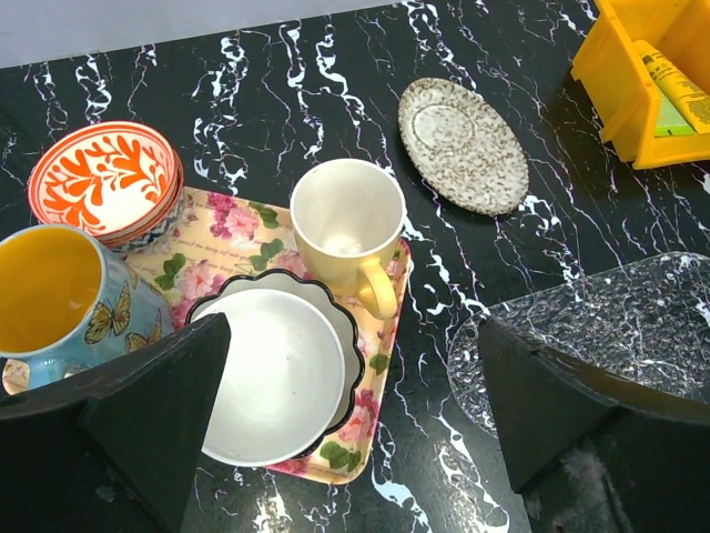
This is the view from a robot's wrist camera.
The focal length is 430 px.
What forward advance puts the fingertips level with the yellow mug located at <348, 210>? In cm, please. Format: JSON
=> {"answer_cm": 18.6}
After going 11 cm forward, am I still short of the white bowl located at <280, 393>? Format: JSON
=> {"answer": false}
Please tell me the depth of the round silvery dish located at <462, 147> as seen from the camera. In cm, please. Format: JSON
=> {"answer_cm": 44.8}
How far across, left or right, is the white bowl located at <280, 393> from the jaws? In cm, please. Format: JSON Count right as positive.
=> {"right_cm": -5.7}
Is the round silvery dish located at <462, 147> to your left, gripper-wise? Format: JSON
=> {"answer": false}
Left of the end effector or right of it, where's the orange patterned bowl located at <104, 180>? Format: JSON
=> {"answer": "left"}
